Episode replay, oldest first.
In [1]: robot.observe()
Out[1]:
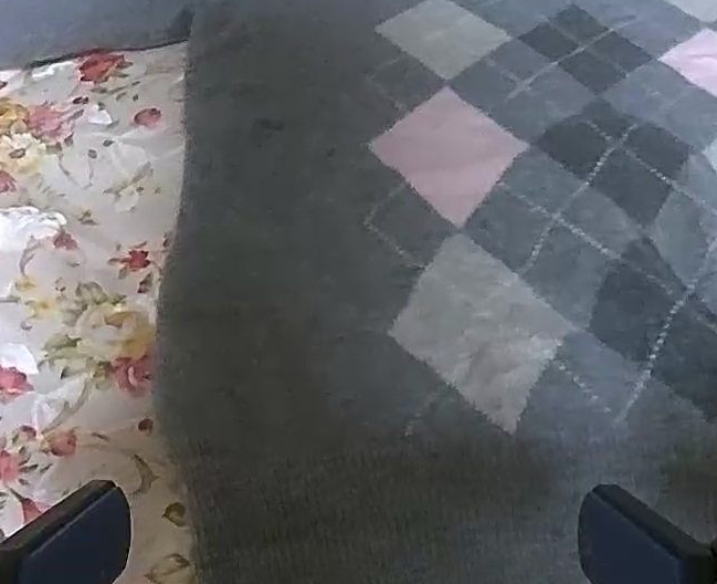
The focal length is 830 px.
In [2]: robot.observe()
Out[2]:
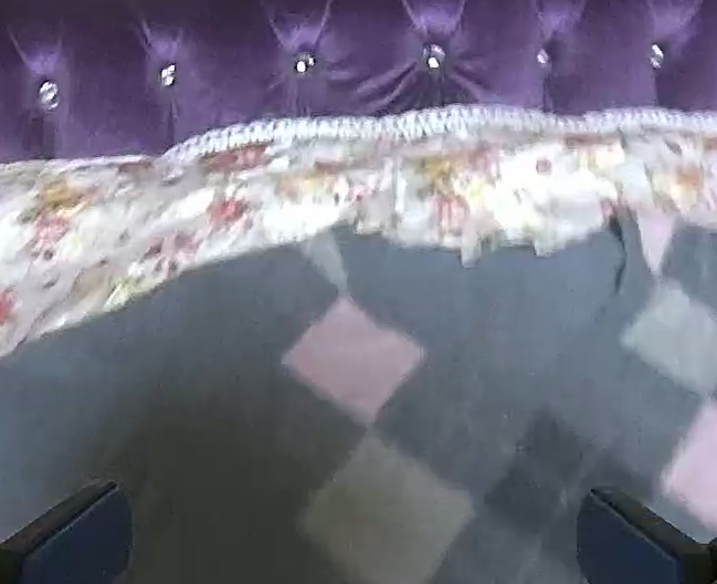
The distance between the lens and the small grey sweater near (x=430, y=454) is 333 millimetres.
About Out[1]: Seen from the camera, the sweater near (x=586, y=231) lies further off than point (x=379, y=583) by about 92 millimetres.
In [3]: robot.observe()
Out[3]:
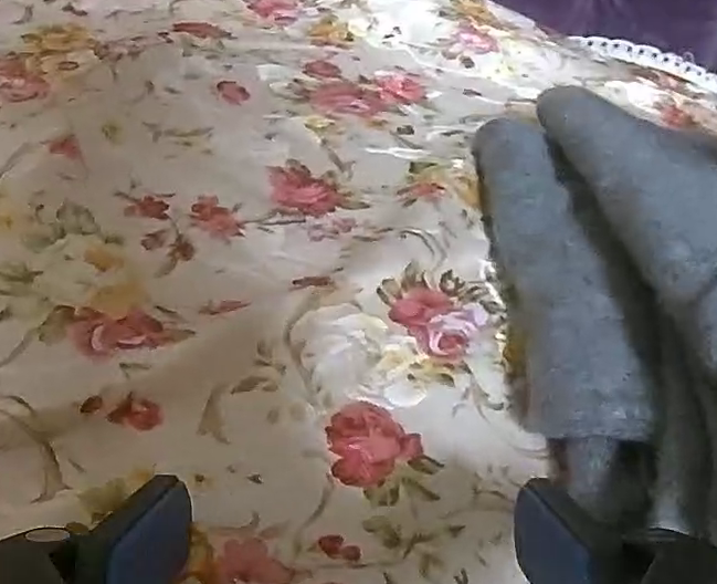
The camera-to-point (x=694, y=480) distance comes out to 176 millimetres.
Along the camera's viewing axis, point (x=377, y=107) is 313 millimetres out.
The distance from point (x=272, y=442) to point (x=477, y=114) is 203 millimetres.
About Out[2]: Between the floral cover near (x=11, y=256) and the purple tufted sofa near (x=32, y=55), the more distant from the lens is the purple tufted sofa.
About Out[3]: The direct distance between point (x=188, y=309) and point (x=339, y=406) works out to 43 millimetres.
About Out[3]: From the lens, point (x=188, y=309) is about 196 millimetres away.
